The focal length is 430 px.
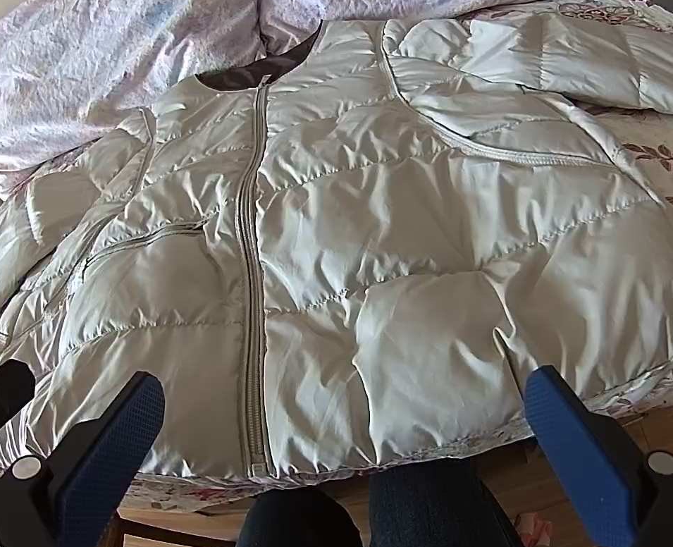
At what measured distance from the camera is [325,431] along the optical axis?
199mm

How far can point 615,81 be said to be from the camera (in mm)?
292

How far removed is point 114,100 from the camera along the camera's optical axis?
0.586 metres

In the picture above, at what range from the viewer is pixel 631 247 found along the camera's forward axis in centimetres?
19.3

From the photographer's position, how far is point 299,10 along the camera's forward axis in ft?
1.778

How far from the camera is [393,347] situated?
0.208m

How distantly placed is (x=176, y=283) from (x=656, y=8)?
72.4 cm

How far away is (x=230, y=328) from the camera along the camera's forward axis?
263mm

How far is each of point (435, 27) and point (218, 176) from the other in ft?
1.053

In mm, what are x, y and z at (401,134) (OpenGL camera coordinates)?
(49, 105, -314)

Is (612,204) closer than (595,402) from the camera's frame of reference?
No

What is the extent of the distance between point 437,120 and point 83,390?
31.9 centimetres

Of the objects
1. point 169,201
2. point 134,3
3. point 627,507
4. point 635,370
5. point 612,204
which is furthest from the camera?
point 134,3

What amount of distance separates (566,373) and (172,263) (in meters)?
0.257

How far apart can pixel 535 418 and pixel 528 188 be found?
0.185 meters

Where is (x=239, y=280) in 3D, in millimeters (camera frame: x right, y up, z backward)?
(-66, -5, -289)

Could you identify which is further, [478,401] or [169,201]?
[169,201]

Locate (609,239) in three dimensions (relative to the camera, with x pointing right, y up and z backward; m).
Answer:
(0.150, 0.017, -0.203)

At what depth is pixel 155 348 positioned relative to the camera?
24.6cm

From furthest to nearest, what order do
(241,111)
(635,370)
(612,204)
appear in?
(241,111) > (612,204) > (635,370)

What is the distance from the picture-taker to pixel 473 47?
1.287 ft

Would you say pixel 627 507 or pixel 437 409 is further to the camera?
pixel 437 409

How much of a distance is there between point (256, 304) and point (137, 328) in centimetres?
8.1
